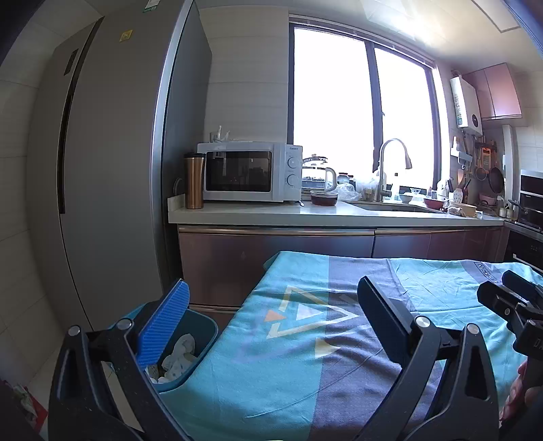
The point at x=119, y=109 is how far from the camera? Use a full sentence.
The point at x=119, y=109 sits 0.472 m from the camera.

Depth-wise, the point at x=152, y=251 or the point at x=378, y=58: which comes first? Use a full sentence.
Of the two, the point at x=152, y=251 and the point at x=378, y=58, the one nearest the camera is the point at x=152, y=251.

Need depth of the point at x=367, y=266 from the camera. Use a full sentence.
From the look of it, the point at x=367, y=266 is 0.469 m from the camera.

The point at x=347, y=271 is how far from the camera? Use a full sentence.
The point at x=347, y=271 has a depth from the camera of 0.446 m.

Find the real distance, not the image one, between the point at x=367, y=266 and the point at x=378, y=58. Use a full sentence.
The Euclidean distance from the point at x=367, y=266 to the point at x=378, y=58 measures 1.750 m.

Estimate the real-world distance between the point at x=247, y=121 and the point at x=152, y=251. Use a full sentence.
The point at x=247, y=121 and the point at x=152, y=251 are 0.910 m apart.

